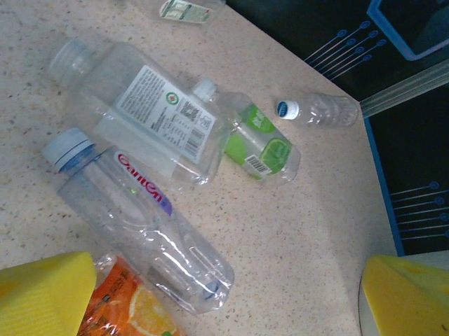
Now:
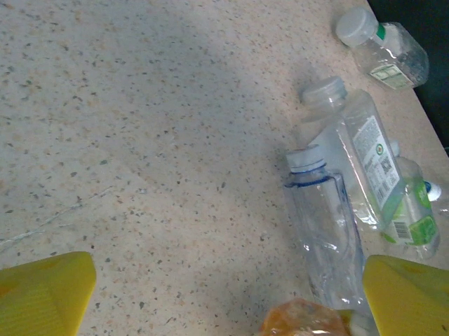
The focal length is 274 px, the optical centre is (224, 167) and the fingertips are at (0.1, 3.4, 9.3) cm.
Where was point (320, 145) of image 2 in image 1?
[78, 126]
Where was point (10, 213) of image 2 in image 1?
out of view
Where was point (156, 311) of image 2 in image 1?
out of view
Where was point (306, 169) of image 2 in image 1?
[67, 158]
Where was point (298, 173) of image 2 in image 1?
[64, 167]
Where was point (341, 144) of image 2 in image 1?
[102, 116]
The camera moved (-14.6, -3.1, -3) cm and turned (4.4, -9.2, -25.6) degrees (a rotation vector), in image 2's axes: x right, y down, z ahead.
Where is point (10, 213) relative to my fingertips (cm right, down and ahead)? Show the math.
Same point in image 1: out of view, so can't triangulate
Depth ≈ 14.3 cm
Right of the camera = (x − centre x) × depth ÷ focal length = (10 − 224) × 14.3 ÷ 274 = -11.2 cm
Down from the camera = (y − centre y) × depth ÷ focal length = (213 − 167) × 14.3 ÷ 274 = 2.4 cm
From the fingertips = (right, down, depth) − fingertips = (-11.2, 2.4, 14.3) − (0.1, 3.4, 9.3) = (-11.3, -1.0, 5.0) cm
Between the fingers? no
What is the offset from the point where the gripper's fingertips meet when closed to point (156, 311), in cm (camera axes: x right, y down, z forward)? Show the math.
Same point in image 1: out of view, so can't triangulate
Depth ≈ 18.4 cm
Right of the camera = (x − centre x) × depth ÷ focal length = (156 − 224) × 18.4 ÷ 274 = -4.6 cm
Down from the camera = (y − centre y) × depth ÷ focal length = (311 − 167) × 18.4 ÷ 274 = 9.7 cm
From the fingertips = (right, down, depth) − fingertips = (-4.6, 9.7, 18.4) − (0.1, 3.4, 9.3) = (-4.7, 6.3, 9.1) cm
Between the fingers? no
